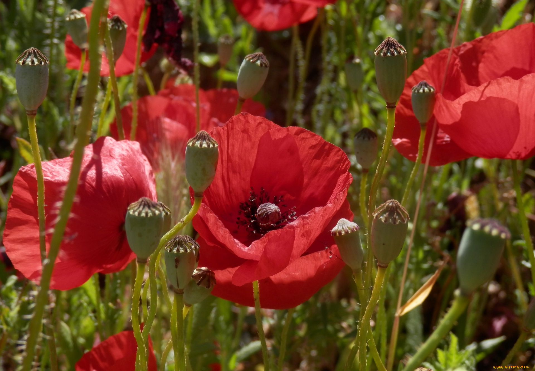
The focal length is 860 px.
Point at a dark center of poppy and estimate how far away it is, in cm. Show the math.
Pixel: (264, 213)
Endpoints: (236, 218), (294, 211)
Size in pixels = sqrt((294 - 236)^2 + (218 - 211)^2) = 58 px
True size: about 1.9 cm
Distance = focal length * true size / size in pixels = 860 * 1.9 / 58 = 28.2 cm
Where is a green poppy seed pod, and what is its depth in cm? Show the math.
Pixel: (480, 252)
Endpoints: (464, 295), (492, 219)
Size in pixels = sqrt((492 - 464)^2 + (295 - 219)^2) = 81 px
True size: about 1.9 cm
Distance = focal length * true size / size in pixels = 860 * 1.9 / 81 = 20.2 cm
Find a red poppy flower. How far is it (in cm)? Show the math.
Pixel: (272, 213)
Endpoints: (265, 306), (278, 126)
Size in pixels = sqrt((278 - 265)^2 + (306 - 126)^2) = 180 px
True size: about 5.5 cm
Distance = focal length * true size / size in pixels = 860 * 5.5 / 180 = 26.3 cm
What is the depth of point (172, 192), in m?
0.270
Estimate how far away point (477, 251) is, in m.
0.198
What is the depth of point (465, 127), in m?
0.263
